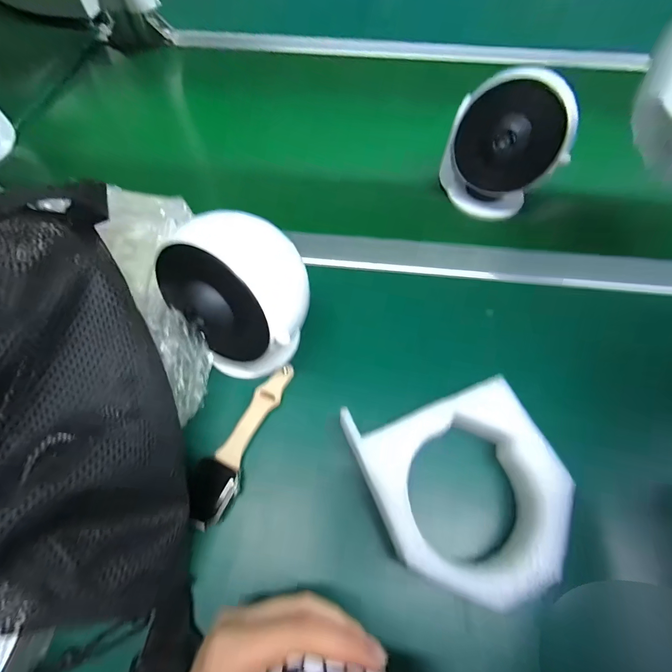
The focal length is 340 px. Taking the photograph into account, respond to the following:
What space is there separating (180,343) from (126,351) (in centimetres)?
4.2

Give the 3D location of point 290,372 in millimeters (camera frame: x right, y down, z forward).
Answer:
(-39, 31, 295)

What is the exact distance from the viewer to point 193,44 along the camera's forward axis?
597 millimetres

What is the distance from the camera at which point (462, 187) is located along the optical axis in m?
0.400

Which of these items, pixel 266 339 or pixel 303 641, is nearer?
pixel 303 641

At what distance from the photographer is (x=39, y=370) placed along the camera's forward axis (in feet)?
0.642

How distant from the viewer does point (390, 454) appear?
0.237m

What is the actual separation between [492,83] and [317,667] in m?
0.446

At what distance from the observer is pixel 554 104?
11.99 inches

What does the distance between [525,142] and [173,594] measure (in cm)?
45.1

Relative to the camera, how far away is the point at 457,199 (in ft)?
1.328

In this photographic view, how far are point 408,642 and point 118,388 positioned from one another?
246 millimetres

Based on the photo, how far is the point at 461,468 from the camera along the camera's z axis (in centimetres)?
27.8

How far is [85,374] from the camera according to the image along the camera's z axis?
206 millimetres

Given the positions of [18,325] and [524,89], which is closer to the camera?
[18,325]

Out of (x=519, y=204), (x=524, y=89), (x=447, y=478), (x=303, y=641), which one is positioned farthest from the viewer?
(x=519, y=204)

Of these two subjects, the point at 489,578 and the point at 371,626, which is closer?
the point at 489,578

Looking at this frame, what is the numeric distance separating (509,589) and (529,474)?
6.9 centimetres

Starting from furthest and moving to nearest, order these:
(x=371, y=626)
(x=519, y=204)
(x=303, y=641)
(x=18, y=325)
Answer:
(x=519, y=204) > (x=371, y=626) > (x=18, y=325) > (x=303, y=641)

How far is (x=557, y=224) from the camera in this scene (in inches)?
16.30

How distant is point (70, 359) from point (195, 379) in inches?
3.01

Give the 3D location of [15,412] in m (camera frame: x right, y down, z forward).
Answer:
(-0.173, 0.041, 0.186)

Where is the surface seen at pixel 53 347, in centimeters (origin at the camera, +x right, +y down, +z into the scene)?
(-16.6, 0.7, 20.2)
